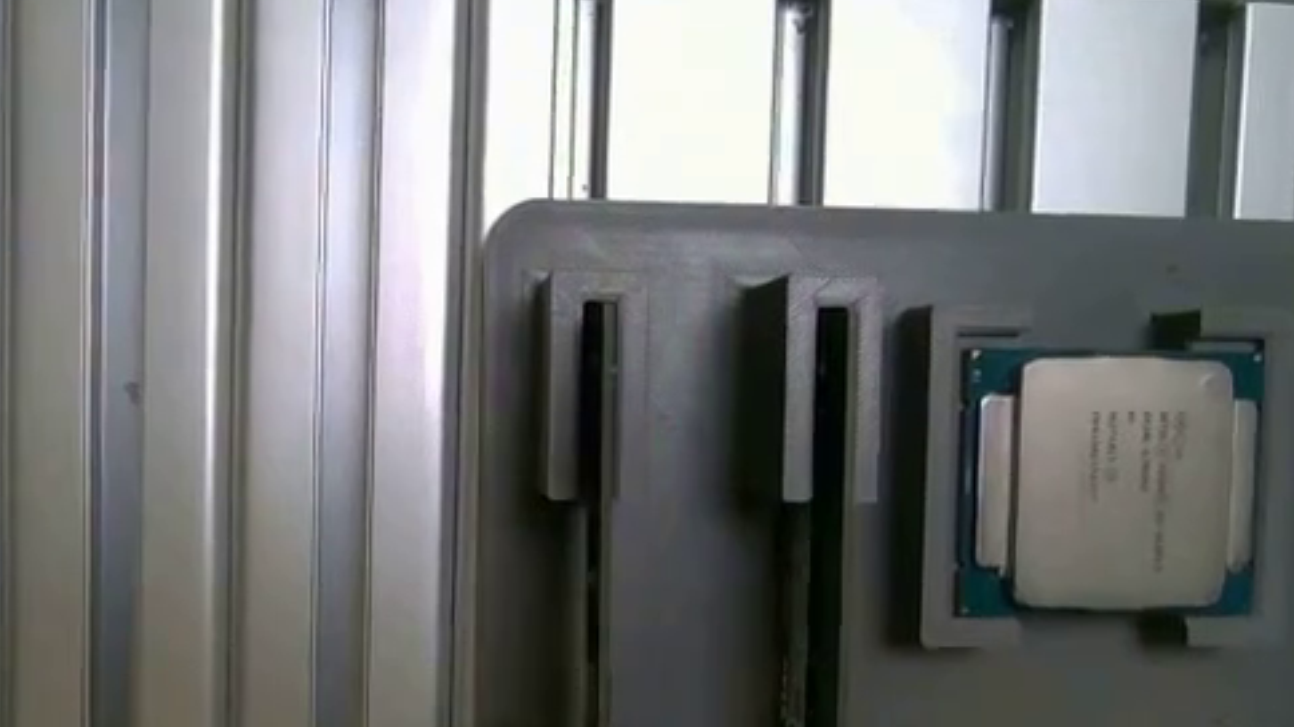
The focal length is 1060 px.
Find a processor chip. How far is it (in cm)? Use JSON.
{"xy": [1110, 482], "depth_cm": 17.2}
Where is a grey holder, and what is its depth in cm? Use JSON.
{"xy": [712, 252], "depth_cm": 18.1}
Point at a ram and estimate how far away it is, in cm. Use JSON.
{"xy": [594, 559], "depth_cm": 17.3}
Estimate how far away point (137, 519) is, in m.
0.186
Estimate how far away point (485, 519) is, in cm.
18.3
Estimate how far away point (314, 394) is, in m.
0.186
